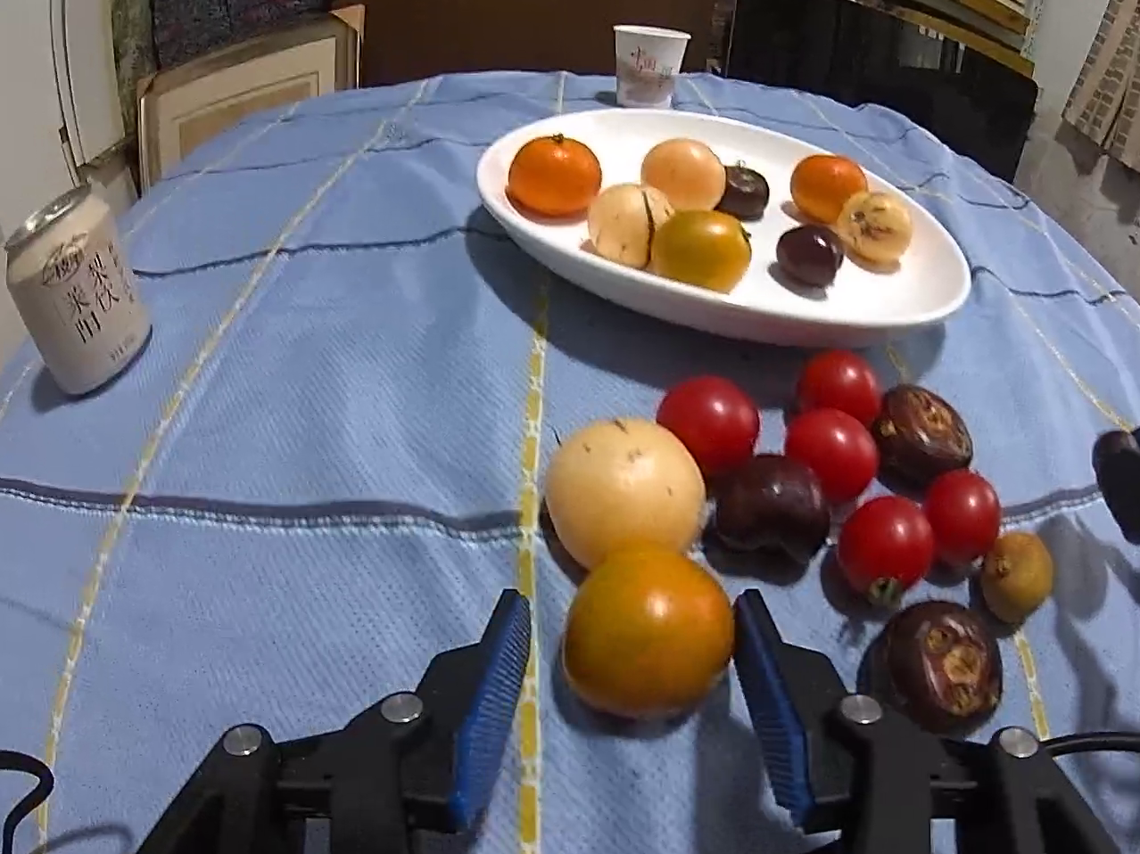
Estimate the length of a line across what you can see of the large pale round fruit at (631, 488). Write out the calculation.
Physical size: about 4.0 cm
Endpoints: (545, 503), (701, 477)
Size in pixels = sqrt((701 - 545)^2 + (503 - 477)^2) = 158 px
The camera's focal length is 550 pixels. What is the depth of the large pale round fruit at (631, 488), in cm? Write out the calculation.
Distance = focal length * physical size / size in pixels = 550 * 4.0 / 158 = 13.9 cm
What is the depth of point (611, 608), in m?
0.11
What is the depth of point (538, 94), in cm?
46.3
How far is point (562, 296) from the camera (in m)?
0.22
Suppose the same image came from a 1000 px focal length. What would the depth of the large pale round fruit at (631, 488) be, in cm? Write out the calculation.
Distance = focal length * physical size / size in pixels = 1000 * 4.0 / 158 = 25.3 cm
